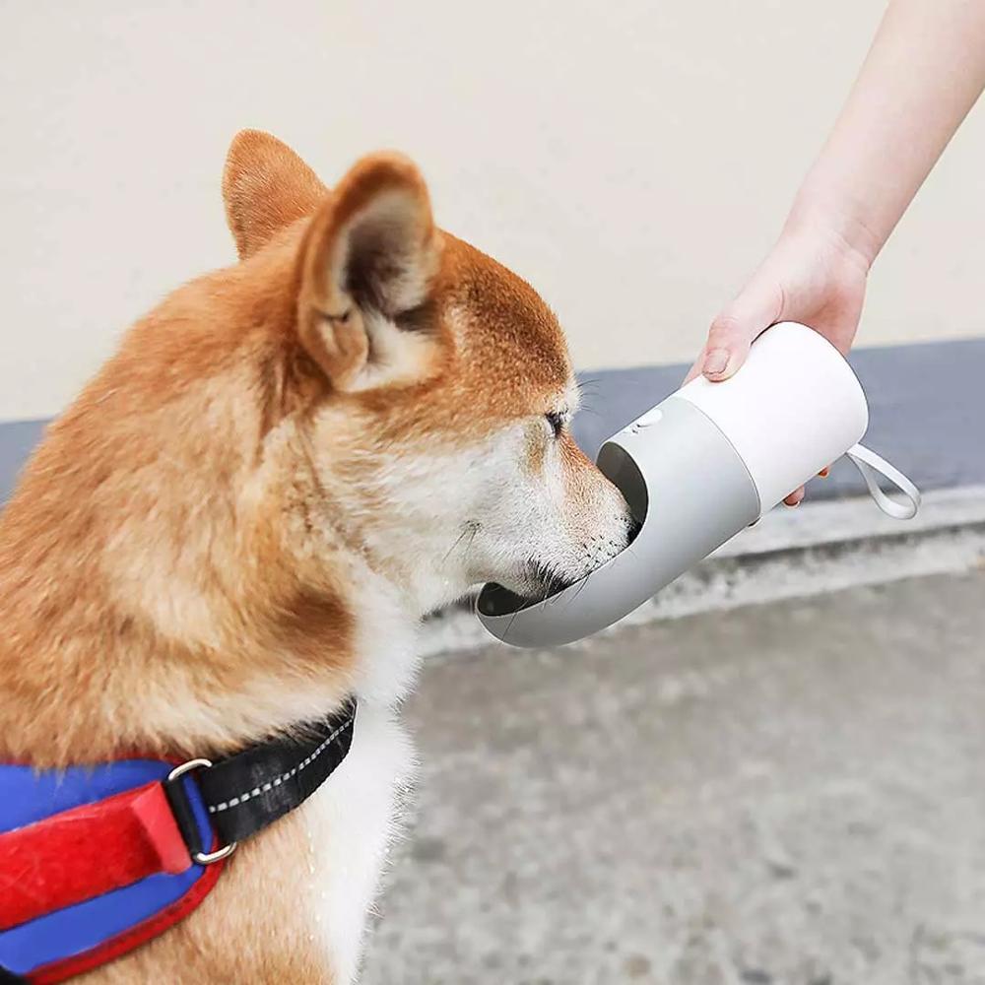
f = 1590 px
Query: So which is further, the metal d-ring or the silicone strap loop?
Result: The silicone strap loop.
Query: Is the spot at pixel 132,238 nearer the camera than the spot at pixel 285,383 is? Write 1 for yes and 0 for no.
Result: 0
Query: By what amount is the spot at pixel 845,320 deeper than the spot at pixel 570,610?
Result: 16.4 cm.
